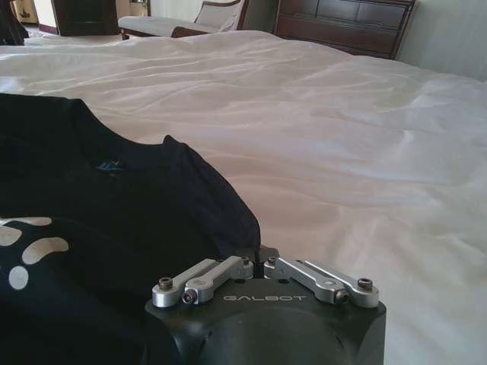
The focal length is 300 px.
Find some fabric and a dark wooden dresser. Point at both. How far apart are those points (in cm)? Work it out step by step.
Fabric: pixel (352, 153), depth ≈ 43.9 cm
Dark wooden dresser: pixel (358, 26), depth ≈ 247.0 cm
Difference in the image plane ≈ 151.3 cm
Depth difference = 247.0 − 43.9 = 203.1 cm
Distance = √(difference in the image plane² + depth difference²) = √(151.3² + 203.1²) = 253.3 cm
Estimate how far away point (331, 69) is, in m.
0.90
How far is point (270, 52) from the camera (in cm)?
100.2
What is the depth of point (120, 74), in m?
0.65
